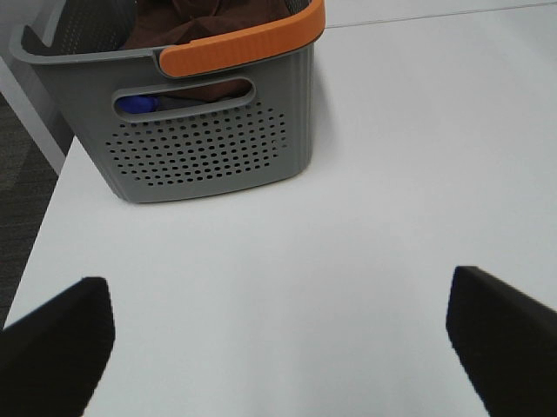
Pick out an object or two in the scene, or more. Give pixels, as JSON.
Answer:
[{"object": "dark reddish-brown towel", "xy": [187, 21]}]

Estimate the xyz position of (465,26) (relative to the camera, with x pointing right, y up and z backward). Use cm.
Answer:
(29.2, 25.4, -67.3)

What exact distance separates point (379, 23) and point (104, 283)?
69.0 centimetres

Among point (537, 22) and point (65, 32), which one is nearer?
point (65, 32)

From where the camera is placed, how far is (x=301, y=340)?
1.195 feet

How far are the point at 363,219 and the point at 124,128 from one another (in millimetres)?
247

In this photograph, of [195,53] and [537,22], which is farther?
[537,22]

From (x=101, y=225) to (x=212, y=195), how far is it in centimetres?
12.3

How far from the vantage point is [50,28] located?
0.437 metres

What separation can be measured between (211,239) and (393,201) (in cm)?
19.6

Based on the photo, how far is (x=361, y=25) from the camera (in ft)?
2.306

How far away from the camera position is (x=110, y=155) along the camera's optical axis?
41.2cm

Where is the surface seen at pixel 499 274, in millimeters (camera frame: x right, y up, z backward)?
(200, -76, -390)

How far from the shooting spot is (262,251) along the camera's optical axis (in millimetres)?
427

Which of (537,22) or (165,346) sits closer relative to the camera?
(165,346)

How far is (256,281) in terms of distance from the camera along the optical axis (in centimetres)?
40.5

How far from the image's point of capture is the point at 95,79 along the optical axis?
1.119 feet

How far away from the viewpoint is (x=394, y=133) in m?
0.524
